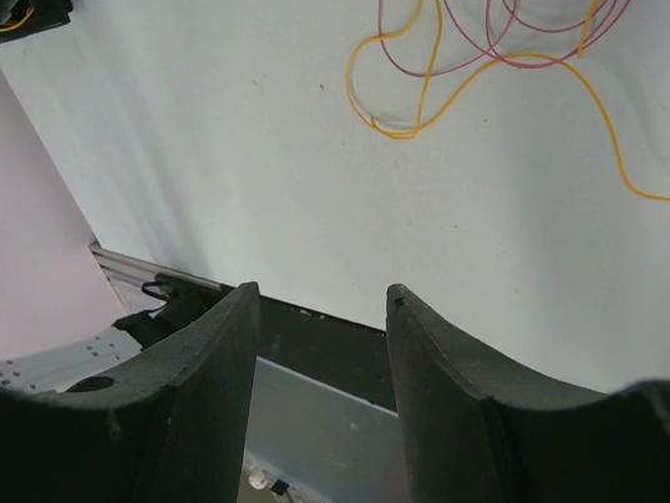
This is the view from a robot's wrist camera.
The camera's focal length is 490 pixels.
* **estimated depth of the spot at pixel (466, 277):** 39 cm
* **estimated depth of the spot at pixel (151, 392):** 7 cm
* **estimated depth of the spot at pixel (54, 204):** 80 cm
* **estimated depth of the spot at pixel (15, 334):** 79 cm
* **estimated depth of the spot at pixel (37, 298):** 81 cm
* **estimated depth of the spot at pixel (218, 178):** 51 cm
